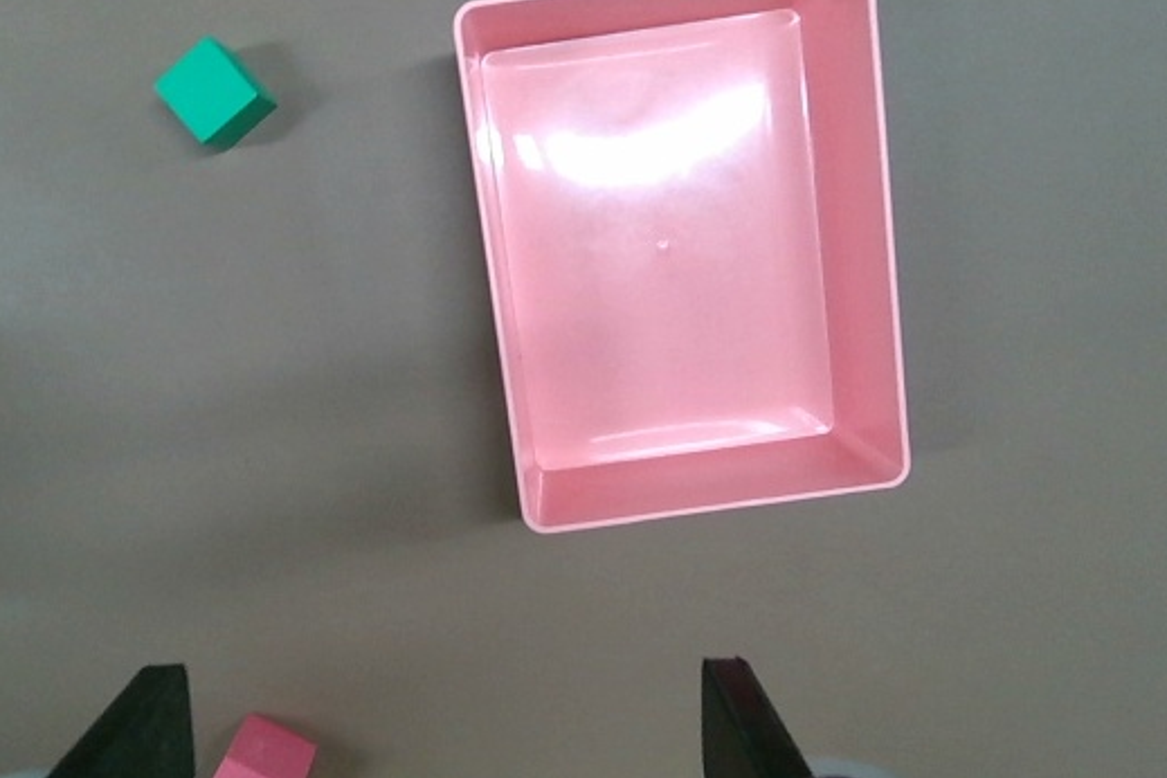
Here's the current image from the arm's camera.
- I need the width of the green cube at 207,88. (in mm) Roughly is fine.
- 59 millimetres.
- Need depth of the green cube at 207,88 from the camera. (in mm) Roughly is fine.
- 553 millimetres.
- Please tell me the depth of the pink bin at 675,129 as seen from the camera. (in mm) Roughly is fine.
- 601 millimetres.
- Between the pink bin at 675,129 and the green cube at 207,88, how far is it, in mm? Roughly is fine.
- 311 millimetres.
